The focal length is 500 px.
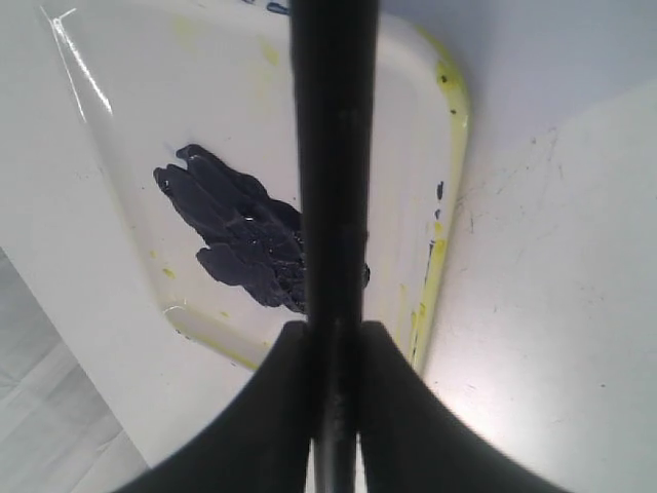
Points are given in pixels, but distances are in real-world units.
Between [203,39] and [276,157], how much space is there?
54 millimetres

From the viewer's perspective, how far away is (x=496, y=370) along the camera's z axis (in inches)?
9.01

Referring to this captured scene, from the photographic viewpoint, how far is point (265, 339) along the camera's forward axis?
0.333m

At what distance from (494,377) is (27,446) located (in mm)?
718

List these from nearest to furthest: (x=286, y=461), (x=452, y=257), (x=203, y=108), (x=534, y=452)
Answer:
1. (x=286, y=461)
2. (x=452, y=257)
3. (x=203, y=108)
4. (x=534, y=452)

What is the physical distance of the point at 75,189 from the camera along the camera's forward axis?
349 millimetres

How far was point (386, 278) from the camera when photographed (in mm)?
226

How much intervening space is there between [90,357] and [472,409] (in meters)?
0.513

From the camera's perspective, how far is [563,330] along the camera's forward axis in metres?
0.193

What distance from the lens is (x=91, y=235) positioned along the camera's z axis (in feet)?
1.258

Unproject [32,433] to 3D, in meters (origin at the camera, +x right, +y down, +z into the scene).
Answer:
(-0.407, 0.290, 0.704)

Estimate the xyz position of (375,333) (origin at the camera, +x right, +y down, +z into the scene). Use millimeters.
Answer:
(10, 24, 109)

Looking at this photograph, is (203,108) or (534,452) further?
(534,452)

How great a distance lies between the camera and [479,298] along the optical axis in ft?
0.677

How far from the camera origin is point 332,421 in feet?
0.355

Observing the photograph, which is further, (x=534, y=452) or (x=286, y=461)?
(x=534, y=452)

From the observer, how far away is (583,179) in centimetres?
15.2

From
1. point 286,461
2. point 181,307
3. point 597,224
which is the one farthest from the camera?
point 181,307

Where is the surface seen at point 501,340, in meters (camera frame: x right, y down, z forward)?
(0.074, 0.049, 0.215)

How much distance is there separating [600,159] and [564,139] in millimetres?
11

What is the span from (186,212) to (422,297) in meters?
0.142

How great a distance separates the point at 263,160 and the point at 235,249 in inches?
2.85
